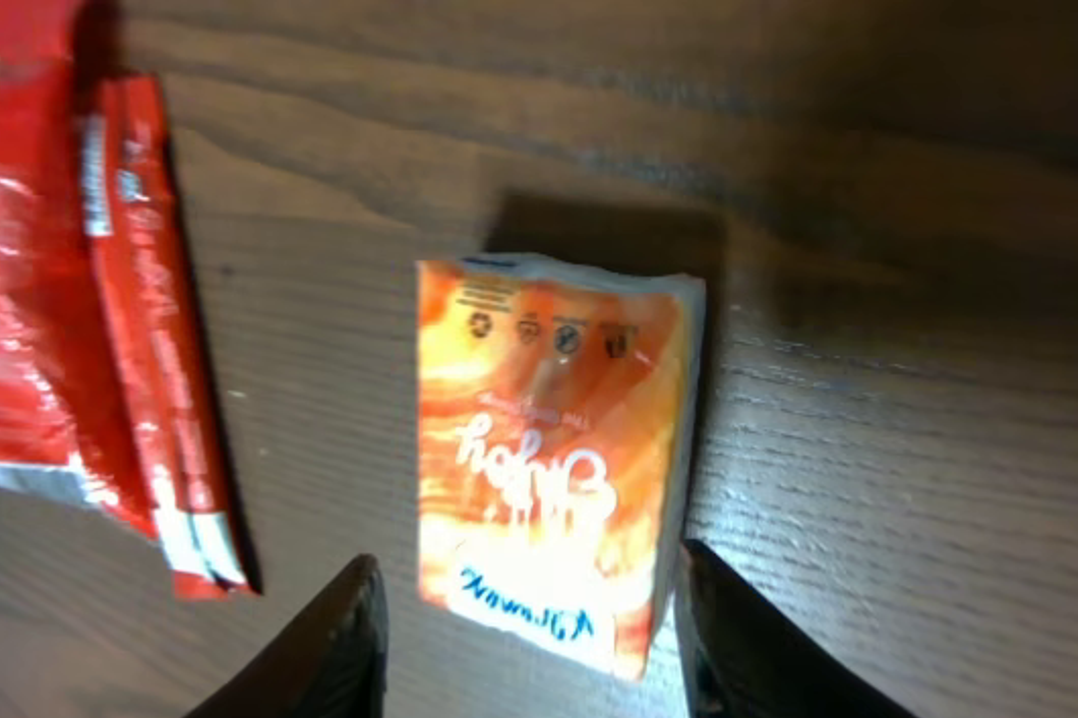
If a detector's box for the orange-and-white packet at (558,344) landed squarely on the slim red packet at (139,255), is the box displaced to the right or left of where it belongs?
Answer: left
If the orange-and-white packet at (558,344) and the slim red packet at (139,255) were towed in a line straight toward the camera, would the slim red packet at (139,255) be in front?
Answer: no
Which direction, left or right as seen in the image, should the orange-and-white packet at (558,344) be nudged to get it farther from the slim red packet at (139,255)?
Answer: right
